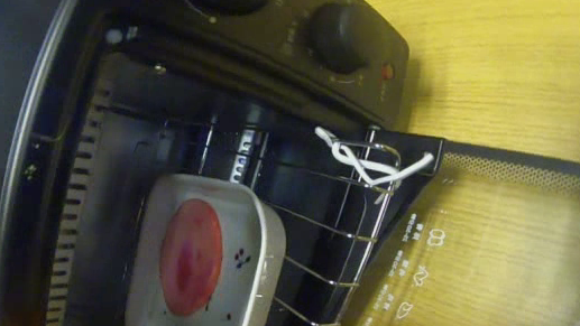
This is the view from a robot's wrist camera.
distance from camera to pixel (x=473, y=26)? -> about 195 mm
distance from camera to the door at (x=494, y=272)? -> about 155 mm
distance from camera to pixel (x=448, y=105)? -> about 201 mm
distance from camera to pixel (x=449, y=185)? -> about 185 mm
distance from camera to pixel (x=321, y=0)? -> about 146 mm
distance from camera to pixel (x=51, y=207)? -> about 91 mm
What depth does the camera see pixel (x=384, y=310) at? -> about 189 mm
